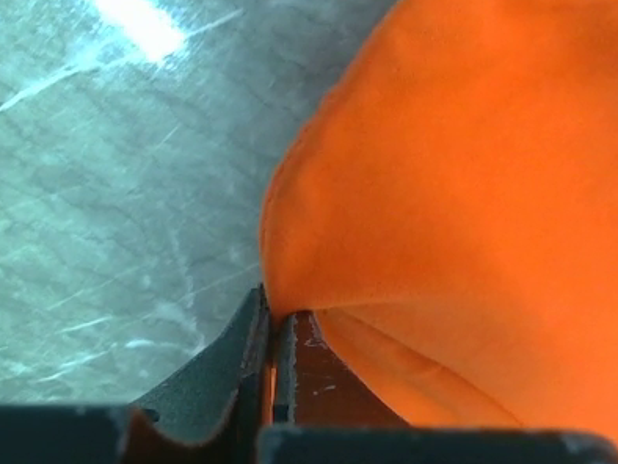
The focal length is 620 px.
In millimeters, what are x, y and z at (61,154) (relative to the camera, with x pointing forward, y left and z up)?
(158, 64, 20)

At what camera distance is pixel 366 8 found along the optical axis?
0.144 meters

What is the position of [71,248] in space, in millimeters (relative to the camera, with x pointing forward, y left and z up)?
(172, 67, -5)

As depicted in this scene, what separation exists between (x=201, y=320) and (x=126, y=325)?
0.023 metres

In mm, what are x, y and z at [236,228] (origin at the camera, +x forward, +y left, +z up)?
(171, 20, 1)

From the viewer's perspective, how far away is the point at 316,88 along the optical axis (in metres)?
0.153

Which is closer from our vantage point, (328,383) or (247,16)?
(328,383)

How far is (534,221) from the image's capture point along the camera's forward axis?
0.172m

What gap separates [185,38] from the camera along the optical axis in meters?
0.145

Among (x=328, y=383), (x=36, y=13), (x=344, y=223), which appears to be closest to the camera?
(x=328, y=383)

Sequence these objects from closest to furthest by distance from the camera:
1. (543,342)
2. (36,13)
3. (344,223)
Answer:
(36,13) → (344,223) → (543,342)

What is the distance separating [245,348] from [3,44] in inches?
3.83

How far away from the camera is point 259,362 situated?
100mm

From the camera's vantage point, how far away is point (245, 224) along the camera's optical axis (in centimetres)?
17.0

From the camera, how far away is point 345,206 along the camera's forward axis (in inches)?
6.36

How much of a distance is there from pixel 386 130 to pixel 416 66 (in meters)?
0.017

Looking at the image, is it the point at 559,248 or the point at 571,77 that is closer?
the point at 571,77

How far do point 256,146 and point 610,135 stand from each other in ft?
0.308

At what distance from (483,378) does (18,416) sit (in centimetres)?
18.3

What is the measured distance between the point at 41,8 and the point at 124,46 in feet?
0.065

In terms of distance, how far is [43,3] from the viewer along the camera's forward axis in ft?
0.458

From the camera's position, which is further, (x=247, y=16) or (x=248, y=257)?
(x=248, y=257)

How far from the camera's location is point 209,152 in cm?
15.9
